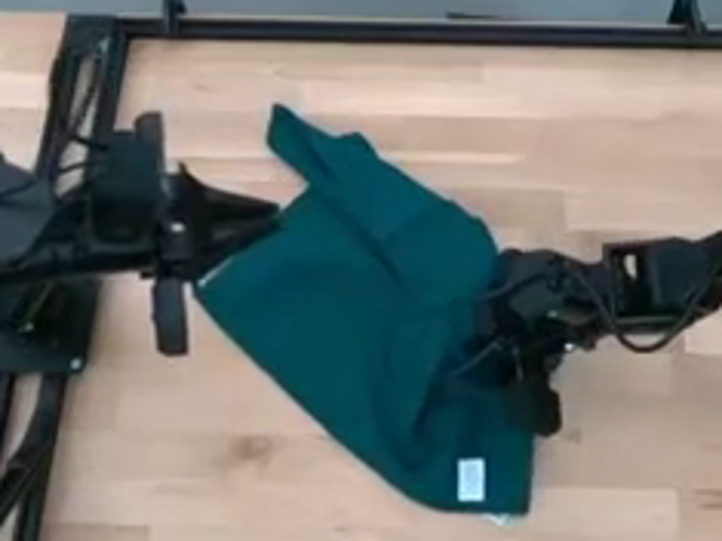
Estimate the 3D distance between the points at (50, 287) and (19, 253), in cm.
35.7
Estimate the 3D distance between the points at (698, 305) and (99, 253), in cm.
48.4
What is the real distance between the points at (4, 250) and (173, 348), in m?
0.130
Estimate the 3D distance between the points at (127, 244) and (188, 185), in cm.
6.4
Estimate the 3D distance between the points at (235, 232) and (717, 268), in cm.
38.8
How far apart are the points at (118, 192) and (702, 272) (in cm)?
46.8
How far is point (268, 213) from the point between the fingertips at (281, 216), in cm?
1.0
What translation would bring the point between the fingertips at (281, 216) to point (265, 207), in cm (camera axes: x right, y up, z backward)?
-1.0, 0.7, 0.6
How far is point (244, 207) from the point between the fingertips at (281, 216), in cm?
2.8
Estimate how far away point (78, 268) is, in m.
0.671
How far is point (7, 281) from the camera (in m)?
0.664
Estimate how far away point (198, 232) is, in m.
0.681
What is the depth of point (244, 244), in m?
0.718
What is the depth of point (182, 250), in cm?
67.4
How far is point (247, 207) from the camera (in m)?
0.721
